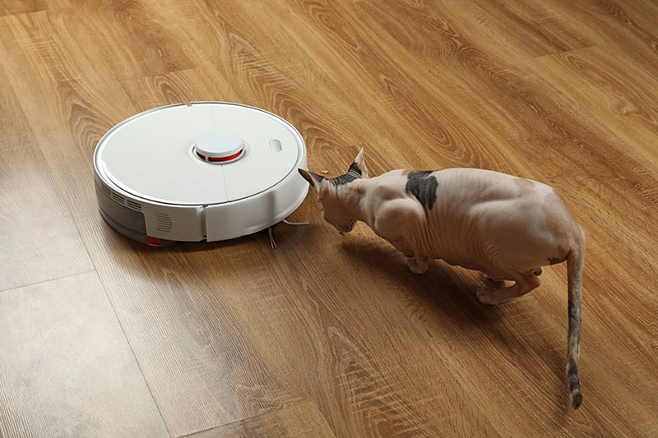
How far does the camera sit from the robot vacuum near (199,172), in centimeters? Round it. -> Maybe 213 centimeters.
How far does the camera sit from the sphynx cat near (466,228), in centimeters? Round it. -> Maybe 194 centimeters.
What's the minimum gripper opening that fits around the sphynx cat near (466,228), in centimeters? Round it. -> About 15 centimeters.
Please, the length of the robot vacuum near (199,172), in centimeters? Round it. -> Best guess, 35 centimeters.
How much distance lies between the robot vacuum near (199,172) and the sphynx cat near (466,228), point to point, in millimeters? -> Estimated: 475 millimeters.
